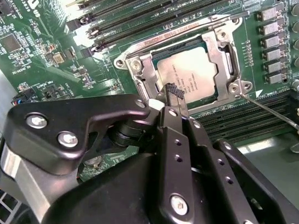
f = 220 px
real distance the cpu at (184, 78) to the cover at (218, 54) - 3.1 centimeters.
the green board at (45, 63) / the spot at (111, 32) distance - 6.2 centimeters.
distant one of the cpu at (184, 78), the spot at (247, 179) - The cpu at (184, 78).
the green board at (45, 63) distance to camera - 17.8 centimeters.
closer: the spot at (95, 135) or the cover at (218, 54) - The spot at (95, 135).
measured depth of the spot at (7, 163) - 7.5 centimeters.
deeper of the spot at (118, 201) and the spot at (111, 32) - The spot at (111, 32).
the spot at (60, 26) distance from the spot at (7, 163) - 12.2 centimeters.
